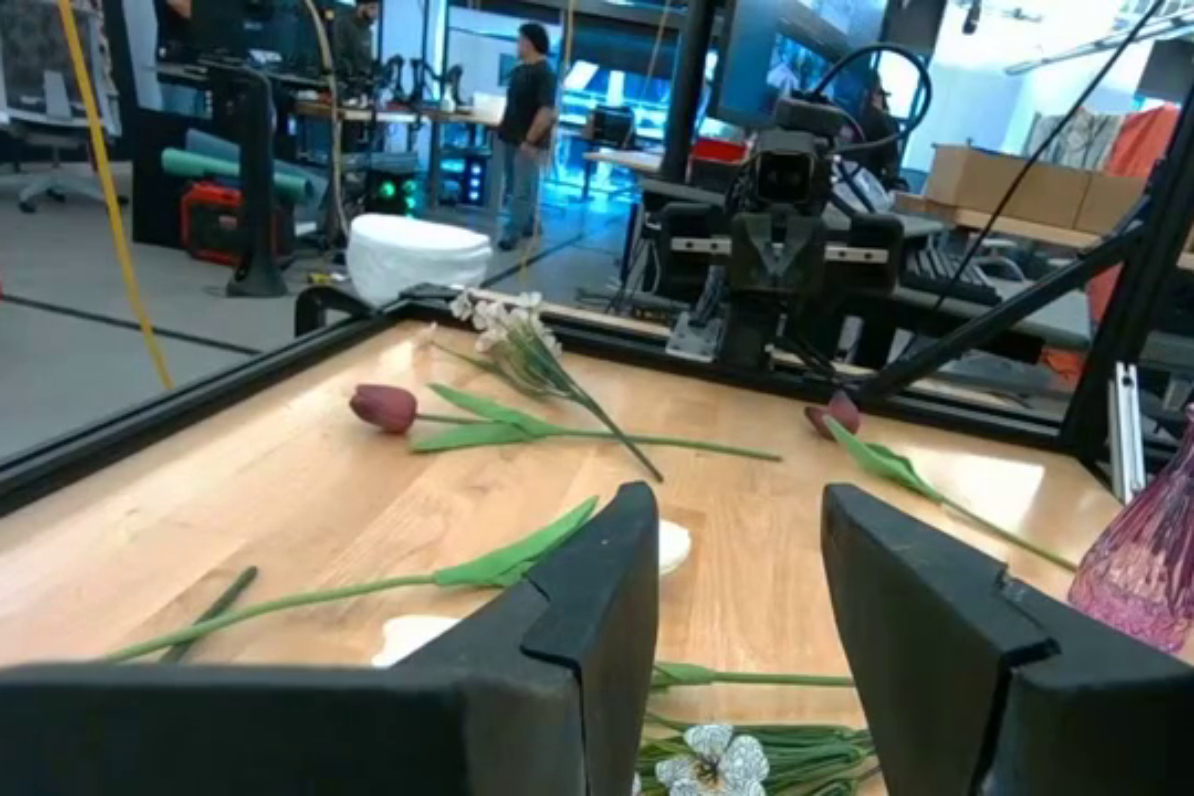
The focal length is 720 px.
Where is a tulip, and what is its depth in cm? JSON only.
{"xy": [383, 405], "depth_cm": 51.5}
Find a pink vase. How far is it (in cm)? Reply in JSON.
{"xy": [1144, 573], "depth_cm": 43.3}
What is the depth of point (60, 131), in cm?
437.4
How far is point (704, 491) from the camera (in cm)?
52.9
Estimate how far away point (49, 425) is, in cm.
204.2
